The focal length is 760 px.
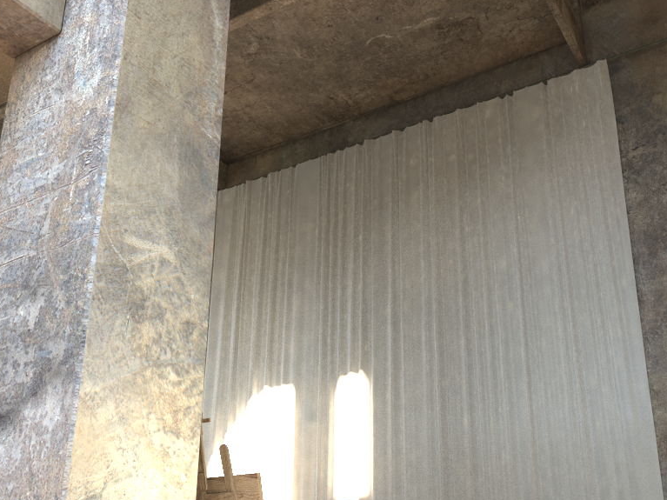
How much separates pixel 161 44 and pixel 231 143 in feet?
39.4

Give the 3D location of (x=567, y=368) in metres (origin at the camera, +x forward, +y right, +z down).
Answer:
(10.23, 3.20, 1.61)

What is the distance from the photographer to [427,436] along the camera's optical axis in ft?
36.1

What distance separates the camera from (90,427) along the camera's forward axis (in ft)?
8.46

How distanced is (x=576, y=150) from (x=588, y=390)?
143 inches

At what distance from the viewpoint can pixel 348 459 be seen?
11.6 metres

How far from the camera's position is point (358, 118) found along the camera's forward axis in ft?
47.2

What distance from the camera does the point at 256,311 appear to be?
13.8 m

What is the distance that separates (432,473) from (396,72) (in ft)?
21.9

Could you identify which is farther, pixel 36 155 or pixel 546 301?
pixel 546 301

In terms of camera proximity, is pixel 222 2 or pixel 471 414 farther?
pixel 471 414

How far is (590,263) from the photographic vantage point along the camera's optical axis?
10640 mm

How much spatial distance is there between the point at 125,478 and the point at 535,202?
9721mm

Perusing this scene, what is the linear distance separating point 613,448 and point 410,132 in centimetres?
639

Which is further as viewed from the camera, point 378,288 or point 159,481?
point 378,288

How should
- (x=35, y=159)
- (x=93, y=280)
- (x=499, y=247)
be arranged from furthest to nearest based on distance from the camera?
(x=499, y=247)
(x=35, y=159)
(x=93, y=280)

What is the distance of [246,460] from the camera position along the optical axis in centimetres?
1265

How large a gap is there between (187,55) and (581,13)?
10501mm

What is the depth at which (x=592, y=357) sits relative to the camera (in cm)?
1010

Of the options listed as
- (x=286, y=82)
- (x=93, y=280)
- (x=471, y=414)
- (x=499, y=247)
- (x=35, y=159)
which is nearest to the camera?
(x=93, y=280)

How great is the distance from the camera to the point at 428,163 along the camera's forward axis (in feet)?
42.3

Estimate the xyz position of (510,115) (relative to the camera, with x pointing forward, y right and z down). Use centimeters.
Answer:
(1239, 283, -213)

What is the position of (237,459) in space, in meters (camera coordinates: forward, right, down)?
(12.83, -1.64, 3.58)
